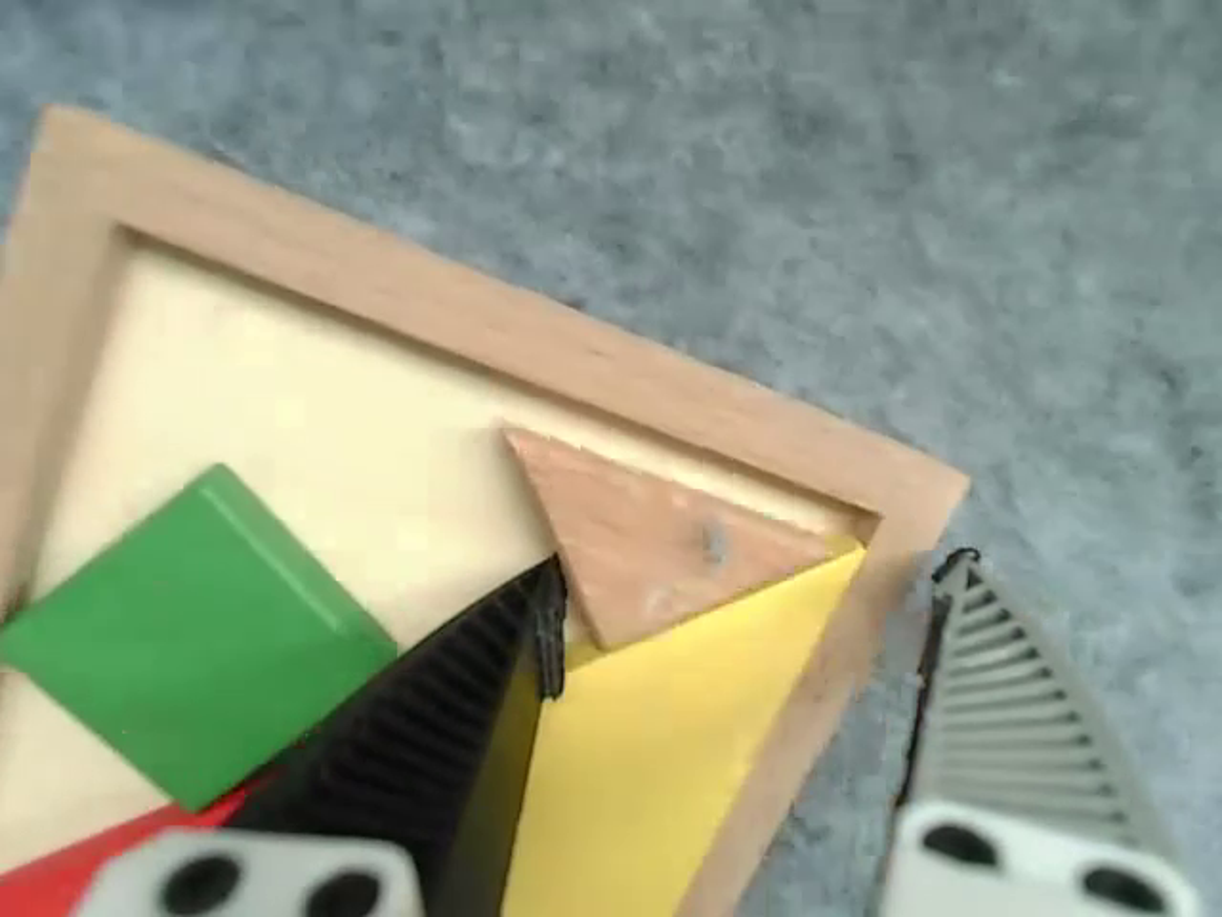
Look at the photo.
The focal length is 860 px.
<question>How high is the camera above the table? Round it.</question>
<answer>11 centimetres</answer>
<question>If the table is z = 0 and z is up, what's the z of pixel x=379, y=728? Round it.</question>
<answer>3 centimetres</answer>
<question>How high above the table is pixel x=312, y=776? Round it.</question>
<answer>4 centimetres</answer>
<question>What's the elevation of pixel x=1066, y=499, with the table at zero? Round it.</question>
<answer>0 centimetres</answer>
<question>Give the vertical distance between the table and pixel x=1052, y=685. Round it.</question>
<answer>4 centimetres</answer>
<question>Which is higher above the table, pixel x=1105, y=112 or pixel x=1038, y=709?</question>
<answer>Pixel x=1038, y=709</answer>
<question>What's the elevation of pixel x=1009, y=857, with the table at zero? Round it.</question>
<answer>6 centimetres</answer>
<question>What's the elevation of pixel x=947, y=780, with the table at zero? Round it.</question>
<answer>5 centimetres</answer>
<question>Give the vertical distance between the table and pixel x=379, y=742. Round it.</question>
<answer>3 centimetres</answer>
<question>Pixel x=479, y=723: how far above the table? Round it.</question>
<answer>3 centimetres</answer>
